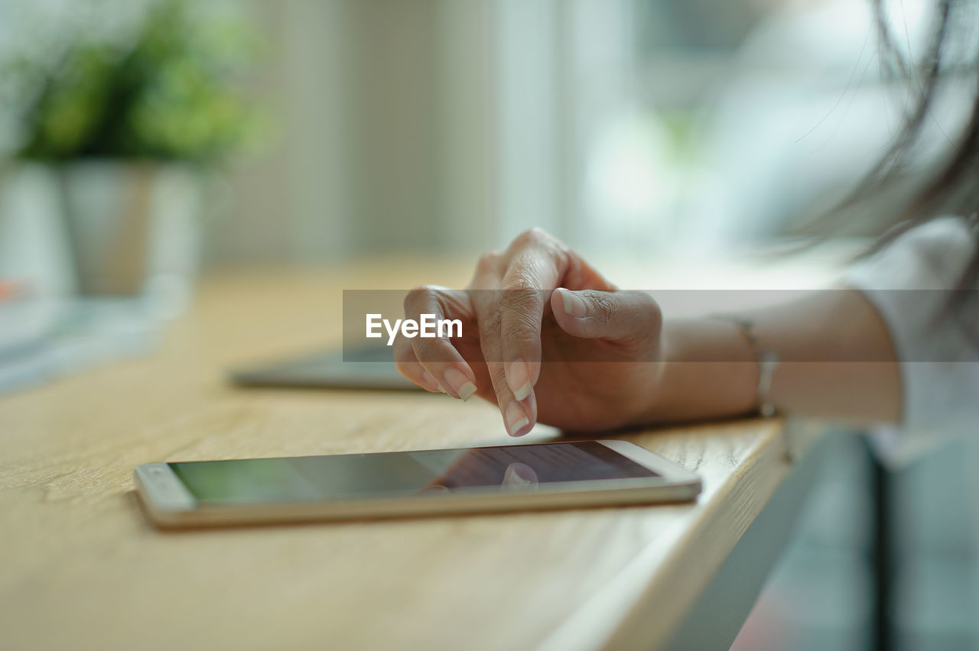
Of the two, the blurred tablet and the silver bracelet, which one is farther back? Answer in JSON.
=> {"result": "blurred tablet"}
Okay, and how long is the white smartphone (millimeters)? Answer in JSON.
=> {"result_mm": 152}
